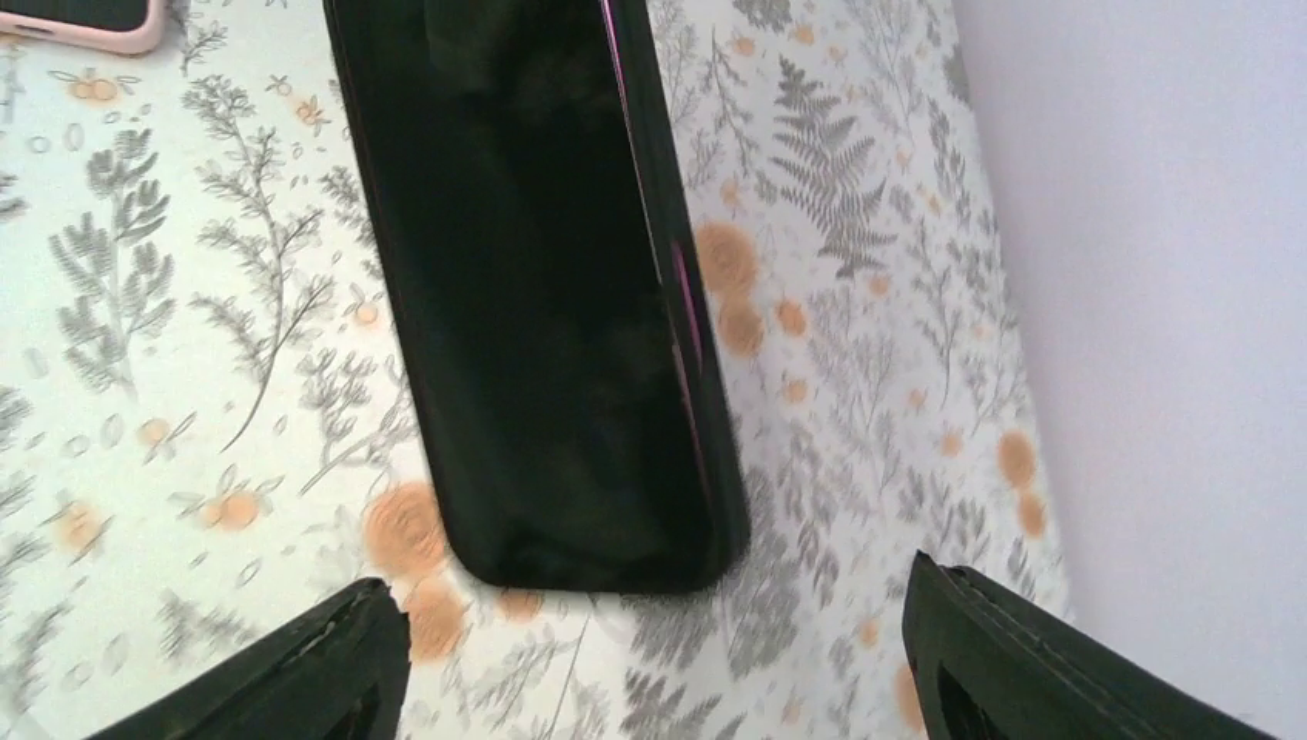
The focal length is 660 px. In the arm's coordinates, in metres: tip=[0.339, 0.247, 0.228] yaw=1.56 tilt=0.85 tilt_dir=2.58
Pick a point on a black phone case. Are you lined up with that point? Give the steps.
Black phone case: at (506, 561)
Going straight down, the gripper lands at: (559, 592)
Offset right in the image ≈ -0.007 m
Offset up in the image ≈ 0.006 m
Image right, in the arm's axes = (cos(yaw), sin(yaw)) = (cos(1.56), sin(1.56)) = (0.011, 1.000)
Image up, in the arm's axes = (-sin(yaw), cos(yaw)) = (-1.000, 0.011)
Move = offset right × image right + offset up × image up = -0.007 × (0.011, 1.000) + 0.006 × (-1.000, 0.011) = (-0.006, -0.007) m
Target = tip + move = (0.339, 0.247) + (-0.006, -0.007) = (0.333, 0.240) m
Distance to move = √((-0.006)² + (-0.007)²) = 0.009 m
Lined up (within 0.02 m)? 0.009 < 0.02, so yes
